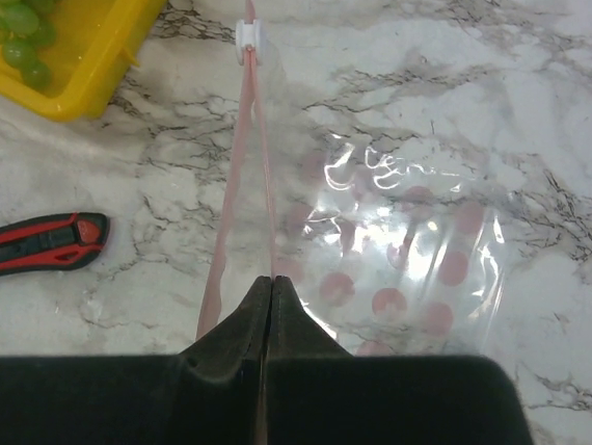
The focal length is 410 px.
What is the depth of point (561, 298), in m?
0.32
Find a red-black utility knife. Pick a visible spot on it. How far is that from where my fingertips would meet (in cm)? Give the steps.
Where the fingertips would meet: pixel (274, 286), depth ≈ 14.9 cm
Red-black utility knife: pixel (58, 240), depth ≈ 27.6 cm
Ahead = object depth − fingertip depth = 27.6 − 14.9 = 12.7 cm
Right of the fingertips ≈ -15.3 cm
Down from the fingertips ≈ -1.4 cm
Distance = √(ahead² + right² + down²) = √(12.7² + (-15.3)² + (-1.4)²) = 19.9 cm
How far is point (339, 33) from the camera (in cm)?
30.7
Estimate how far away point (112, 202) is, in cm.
29.6
